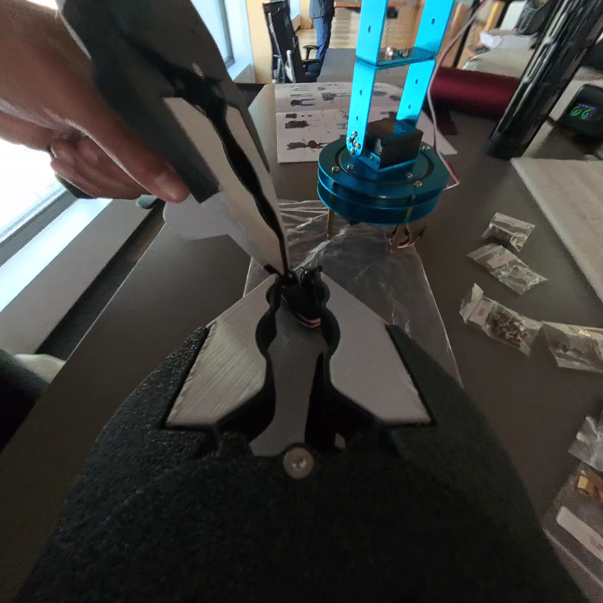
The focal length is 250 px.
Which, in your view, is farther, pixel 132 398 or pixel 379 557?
pixel 132 398

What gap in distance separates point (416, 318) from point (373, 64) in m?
0.192

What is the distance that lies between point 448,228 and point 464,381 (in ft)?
0.607

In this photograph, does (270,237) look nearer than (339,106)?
Yes

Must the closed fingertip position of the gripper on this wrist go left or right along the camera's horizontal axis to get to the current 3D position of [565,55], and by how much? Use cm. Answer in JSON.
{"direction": "right", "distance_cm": 31.2}

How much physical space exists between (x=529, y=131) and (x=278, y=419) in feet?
1.652

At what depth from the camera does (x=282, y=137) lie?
446 millimetres

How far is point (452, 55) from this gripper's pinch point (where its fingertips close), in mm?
5724

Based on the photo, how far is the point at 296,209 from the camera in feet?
1.047

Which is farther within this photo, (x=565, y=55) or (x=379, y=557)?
(x=565, y=55)

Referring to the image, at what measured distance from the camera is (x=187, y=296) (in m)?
0.238

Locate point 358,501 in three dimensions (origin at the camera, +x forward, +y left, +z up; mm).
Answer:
(46, -10, -36)

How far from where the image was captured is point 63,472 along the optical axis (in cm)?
15.7

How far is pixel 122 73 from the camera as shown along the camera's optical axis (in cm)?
9.2

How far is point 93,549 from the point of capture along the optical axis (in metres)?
0.041

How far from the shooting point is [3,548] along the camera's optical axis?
0.137 meters

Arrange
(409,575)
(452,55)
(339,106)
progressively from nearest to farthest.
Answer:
1. (409,575)
2. (339,106)
3. (452,55)

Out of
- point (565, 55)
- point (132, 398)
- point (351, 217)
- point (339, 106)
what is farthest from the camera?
point (339, 106)

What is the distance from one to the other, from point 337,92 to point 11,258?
1.899 metres

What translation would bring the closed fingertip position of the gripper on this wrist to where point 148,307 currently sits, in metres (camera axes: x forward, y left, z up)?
(0.079, 0.140, -0.020)

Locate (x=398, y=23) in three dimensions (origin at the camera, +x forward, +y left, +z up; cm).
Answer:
(397.1, -152.1, 436.5)

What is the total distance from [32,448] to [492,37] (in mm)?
3613

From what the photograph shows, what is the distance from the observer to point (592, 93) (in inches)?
16.06

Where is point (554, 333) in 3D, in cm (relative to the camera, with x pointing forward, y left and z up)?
(20.7, -20.7, -2.6)

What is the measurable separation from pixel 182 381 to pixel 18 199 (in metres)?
2.276

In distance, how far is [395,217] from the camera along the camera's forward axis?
0.225 m

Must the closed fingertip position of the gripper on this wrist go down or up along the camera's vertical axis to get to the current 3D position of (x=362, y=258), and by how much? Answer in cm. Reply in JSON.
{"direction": "up", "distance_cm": 3.0}
